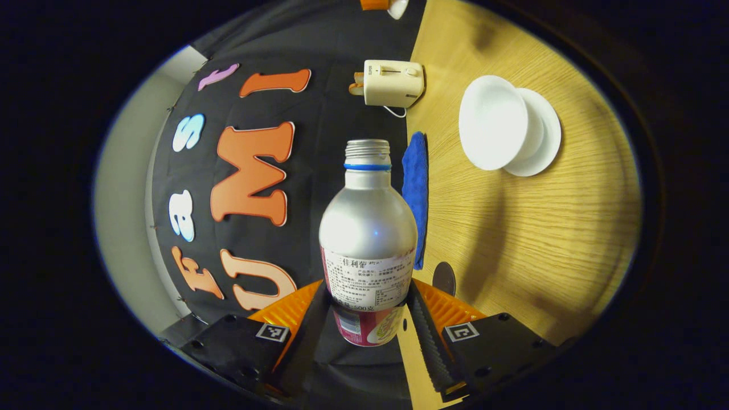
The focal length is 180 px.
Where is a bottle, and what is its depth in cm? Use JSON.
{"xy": [368, 229], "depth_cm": 9.0}
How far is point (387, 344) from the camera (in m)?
0.522
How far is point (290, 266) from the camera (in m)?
0.521
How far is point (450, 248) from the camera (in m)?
0.266
